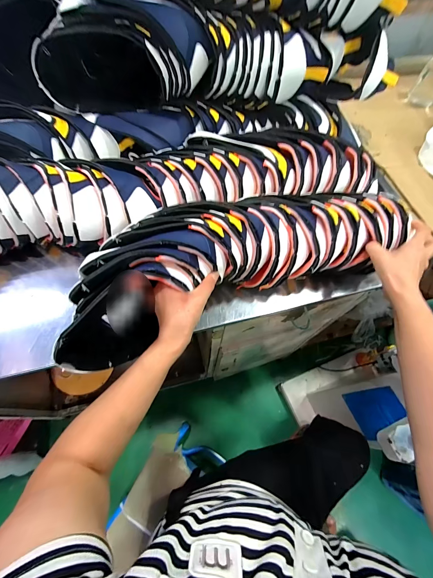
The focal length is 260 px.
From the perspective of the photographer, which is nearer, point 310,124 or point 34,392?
point 310,124

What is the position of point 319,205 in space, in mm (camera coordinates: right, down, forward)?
(160, -129, 402)

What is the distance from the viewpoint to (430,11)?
801mm

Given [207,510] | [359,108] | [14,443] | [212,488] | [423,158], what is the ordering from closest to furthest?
1. [207,510]
2. [212,488]
3. [423,158]
4. [359,108]
5. [14,443]

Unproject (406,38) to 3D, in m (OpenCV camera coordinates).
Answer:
(0.637, -0.839, 0.867)

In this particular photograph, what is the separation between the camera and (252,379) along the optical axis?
1.198 meters

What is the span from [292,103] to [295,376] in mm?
1037

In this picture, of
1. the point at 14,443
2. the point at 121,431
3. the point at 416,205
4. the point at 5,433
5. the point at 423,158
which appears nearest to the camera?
the point at 121,431

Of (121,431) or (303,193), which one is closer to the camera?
(121,431)

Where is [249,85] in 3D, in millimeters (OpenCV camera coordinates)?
(63, -392, 498)

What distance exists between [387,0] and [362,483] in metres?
1.506

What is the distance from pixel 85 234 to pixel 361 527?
144.2 centimetres

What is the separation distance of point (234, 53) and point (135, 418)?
61.8 centimetres

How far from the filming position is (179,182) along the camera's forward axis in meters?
0.451

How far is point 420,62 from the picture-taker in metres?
0.786

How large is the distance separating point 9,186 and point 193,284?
336 millimetres

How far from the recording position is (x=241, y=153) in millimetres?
452

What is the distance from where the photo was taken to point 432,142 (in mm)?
649

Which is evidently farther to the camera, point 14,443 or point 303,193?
point 14,443

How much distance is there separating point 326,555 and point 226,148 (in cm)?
53.1

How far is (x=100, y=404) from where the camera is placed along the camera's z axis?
0.329 meters

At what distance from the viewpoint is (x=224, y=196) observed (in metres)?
0.470

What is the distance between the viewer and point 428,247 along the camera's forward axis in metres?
0.403
